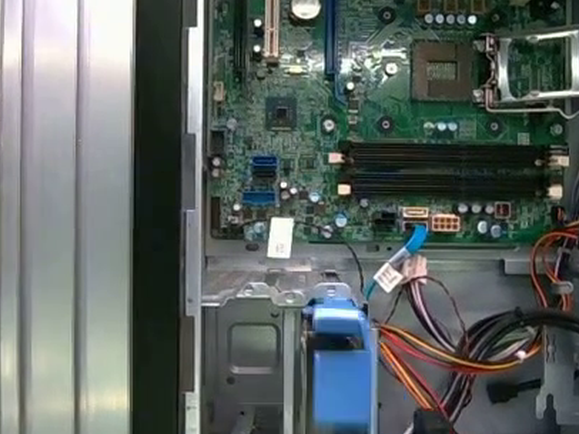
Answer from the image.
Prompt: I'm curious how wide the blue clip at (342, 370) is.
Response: 2.1 centimeters.

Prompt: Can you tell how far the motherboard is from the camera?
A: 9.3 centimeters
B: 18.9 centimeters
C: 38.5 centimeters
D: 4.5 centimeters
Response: C: 38.5 centimeters

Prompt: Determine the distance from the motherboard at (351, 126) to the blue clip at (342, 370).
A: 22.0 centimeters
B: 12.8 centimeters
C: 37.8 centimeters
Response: A: 22.0 centimeters

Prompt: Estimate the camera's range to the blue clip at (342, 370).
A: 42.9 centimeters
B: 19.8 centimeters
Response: B: 19.8 centimeters

